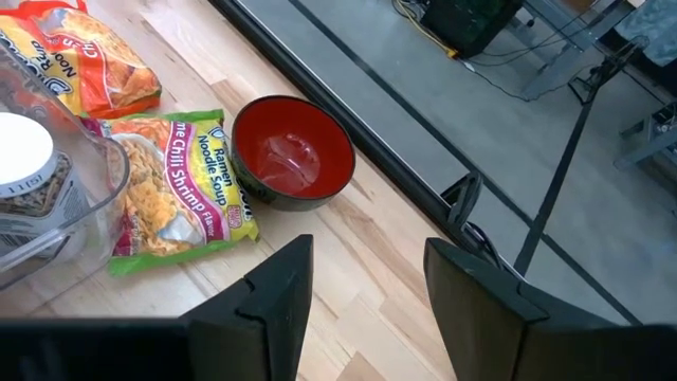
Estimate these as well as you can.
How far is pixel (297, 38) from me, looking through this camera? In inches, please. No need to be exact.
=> 79 inches
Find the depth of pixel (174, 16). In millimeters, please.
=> 424 millimeters
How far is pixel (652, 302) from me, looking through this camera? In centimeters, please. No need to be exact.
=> 206 centimeters
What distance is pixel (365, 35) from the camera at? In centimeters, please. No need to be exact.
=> 230 centimeters
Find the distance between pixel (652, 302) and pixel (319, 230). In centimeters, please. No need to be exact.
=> 263 centimeters
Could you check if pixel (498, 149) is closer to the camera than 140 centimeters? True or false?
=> False
